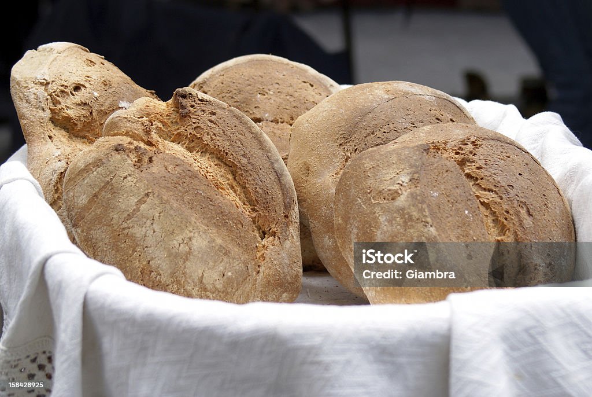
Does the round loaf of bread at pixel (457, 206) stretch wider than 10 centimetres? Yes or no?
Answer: yes
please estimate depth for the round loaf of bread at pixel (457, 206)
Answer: 99.9 centimetres
